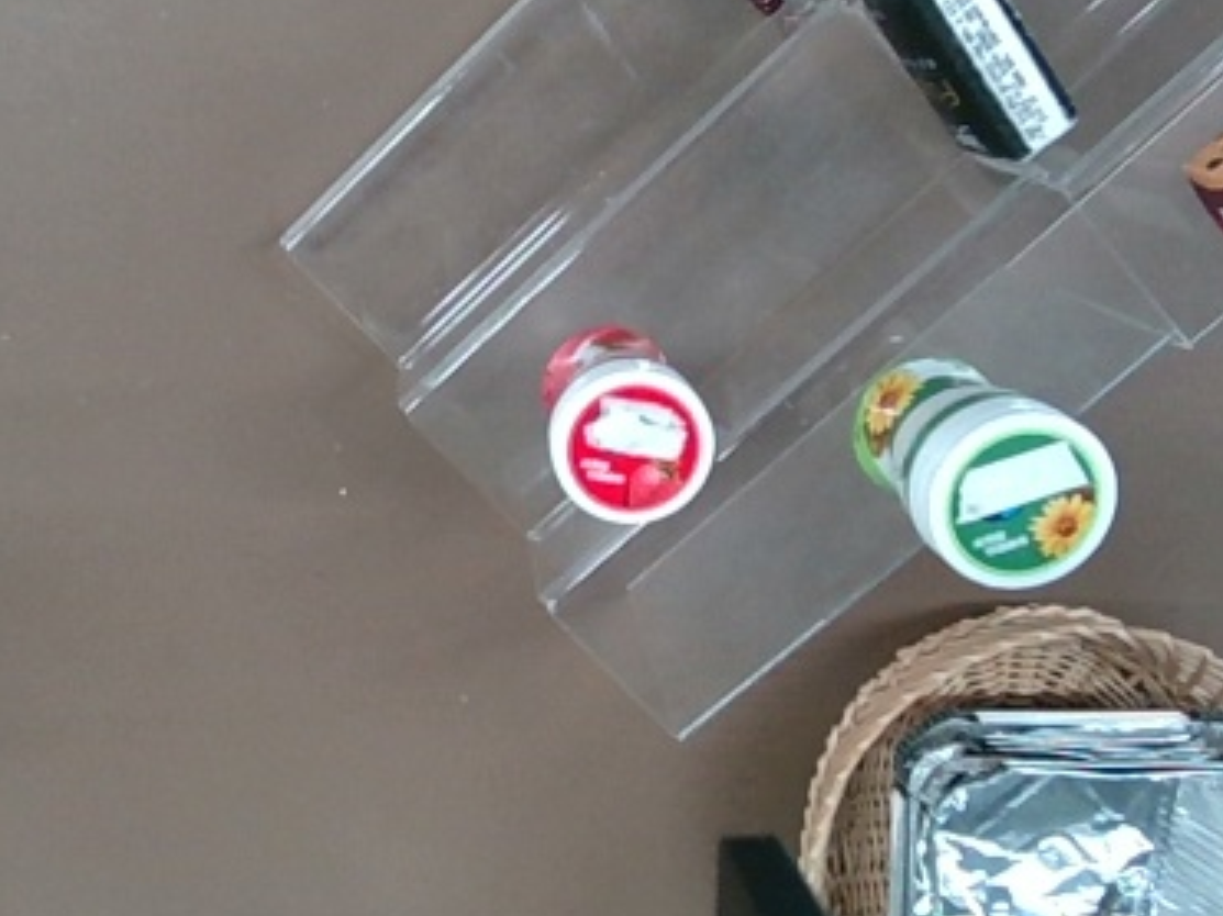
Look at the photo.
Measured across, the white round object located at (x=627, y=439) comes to 0.049m.
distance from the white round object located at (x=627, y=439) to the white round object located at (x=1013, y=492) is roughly 0.106m
